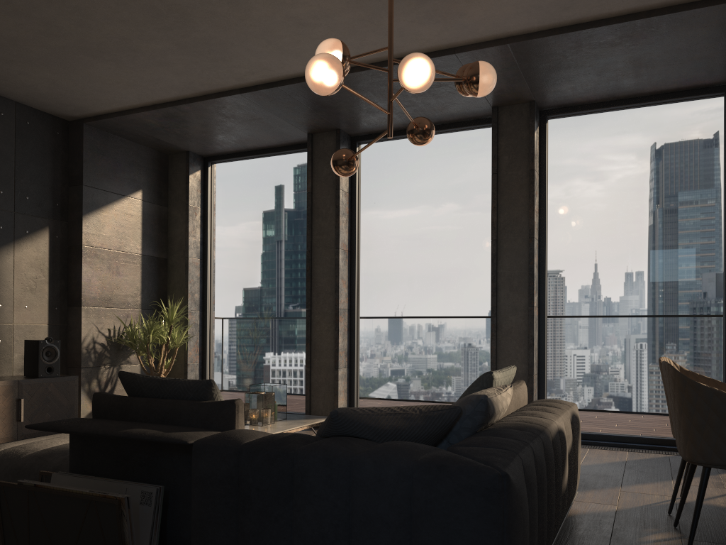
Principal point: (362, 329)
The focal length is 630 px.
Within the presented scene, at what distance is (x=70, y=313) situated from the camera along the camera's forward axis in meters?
6.22

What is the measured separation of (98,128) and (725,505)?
20.6 ft

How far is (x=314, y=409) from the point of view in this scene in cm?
641

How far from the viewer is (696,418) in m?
2.73

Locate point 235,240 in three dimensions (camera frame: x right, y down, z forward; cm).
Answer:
(-147, -103, 717)

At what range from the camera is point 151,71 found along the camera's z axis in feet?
16.6

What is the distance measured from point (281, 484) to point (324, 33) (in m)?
3.49

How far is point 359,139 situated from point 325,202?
77 centimetres

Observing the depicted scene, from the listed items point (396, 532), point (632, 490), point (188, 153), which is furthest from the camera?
point (188, 153)

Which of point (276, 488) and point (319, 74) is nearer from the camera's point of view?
point (276, 488)

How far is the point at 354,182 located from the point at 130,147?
96.6 inches

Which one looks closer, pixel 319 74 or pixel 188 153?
pixel 319 74

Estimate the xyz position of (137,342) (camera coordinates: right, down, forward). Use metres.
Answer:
(-2.35, 0.13, 6.50)

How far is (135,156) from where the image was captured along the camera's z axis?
6.79 meters

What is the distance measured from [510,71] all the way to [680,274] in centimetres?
221

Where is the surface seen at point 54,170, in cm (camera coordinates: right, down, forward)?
(-300, -155, 610)

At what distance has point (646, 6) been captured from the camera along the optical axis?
4.00 metres

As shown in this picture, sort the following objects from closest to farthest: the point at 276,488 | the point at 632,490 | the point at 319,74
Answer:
the point at 276,488 → the point at 319,74 → the point at 632,490

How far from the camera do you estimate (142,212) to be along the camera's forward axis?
6.88m

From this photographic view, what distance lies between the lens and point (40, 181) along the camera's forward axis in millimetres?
5958

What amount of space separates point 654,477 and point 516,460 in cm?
276

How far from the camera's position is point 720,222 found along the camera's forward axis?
202 inches

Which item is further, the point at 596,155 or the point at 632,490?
the point at 596,155
